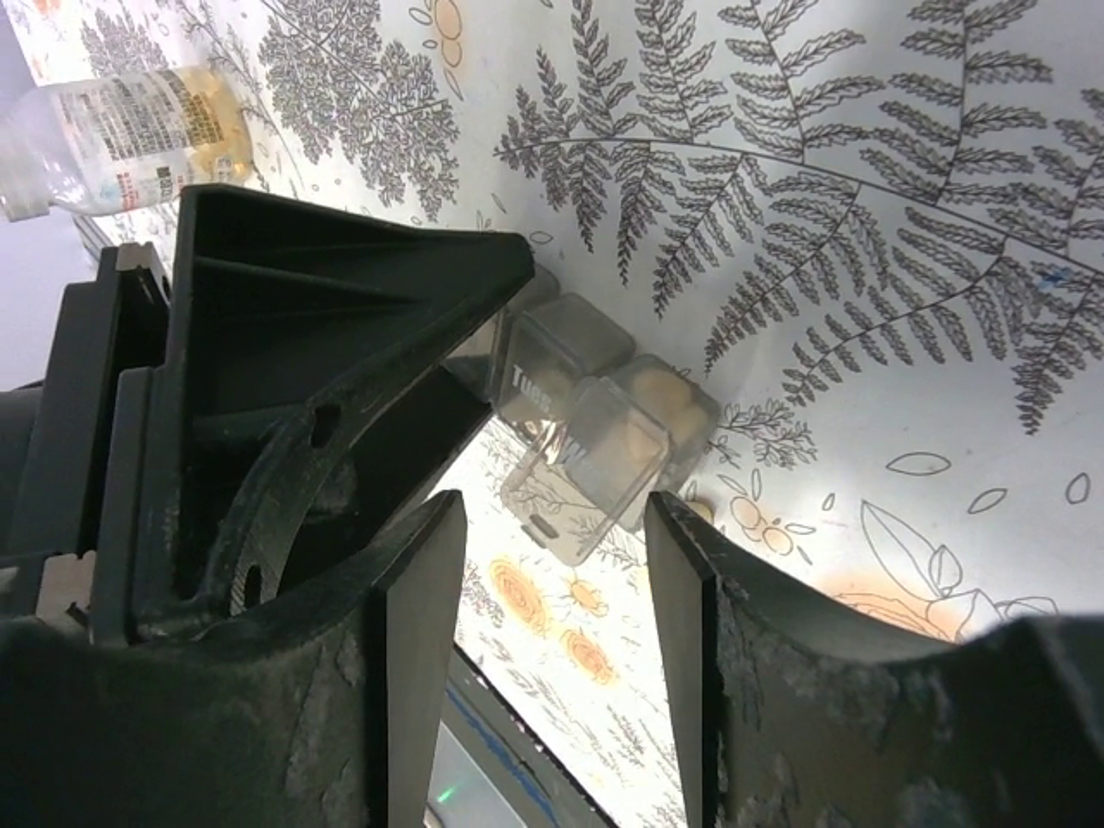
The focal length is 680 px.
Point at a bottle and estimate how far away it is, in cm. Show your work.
Location: (109, 145)
Opposite edges: (113, 78), (130, 210)
Apparent span = √((130 - 113)² + (210 - 78)²) = 133 px
Real span ≈ 5.1 cm
Depth = focal length × real span / apparent span = 680 × 5.1 / 133 = 26.1 cm
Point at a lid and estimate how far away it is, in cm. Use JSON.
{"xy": [31, 188], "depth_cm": 25.5}
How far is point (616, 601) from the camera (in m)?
0.243
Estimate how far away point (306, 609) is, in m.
0.083
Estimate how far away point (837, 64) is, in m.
0.112
